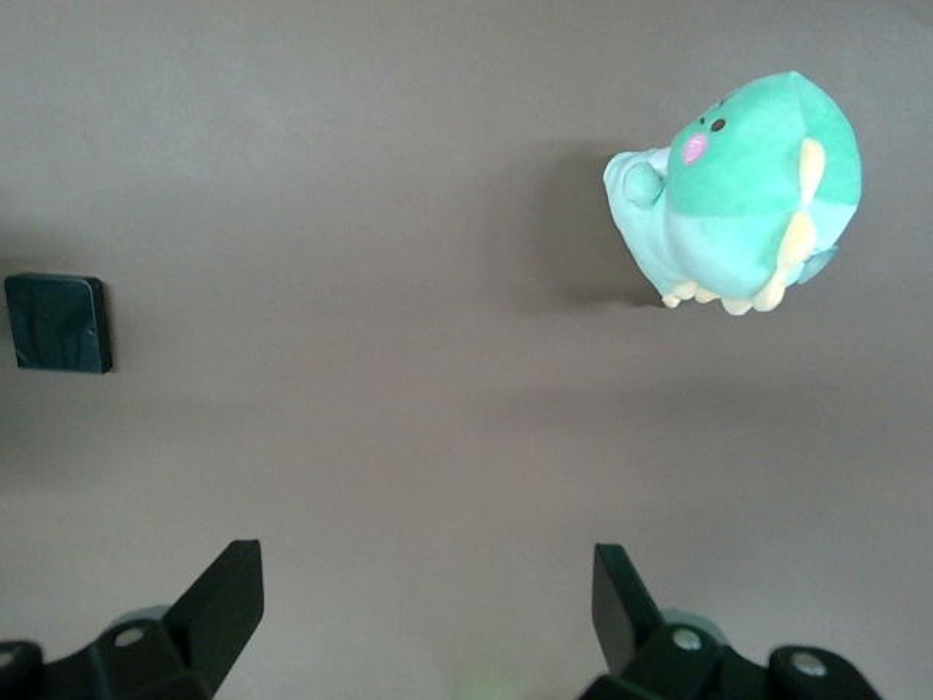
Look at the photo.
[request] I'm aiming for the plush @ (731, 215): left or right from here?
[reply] right
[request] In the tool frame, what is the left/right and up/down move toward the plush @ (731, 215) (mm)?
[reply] 158 mm right and 118 mm up
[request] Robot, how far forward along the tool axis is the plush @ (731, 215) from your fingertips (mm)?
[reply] 162 mm
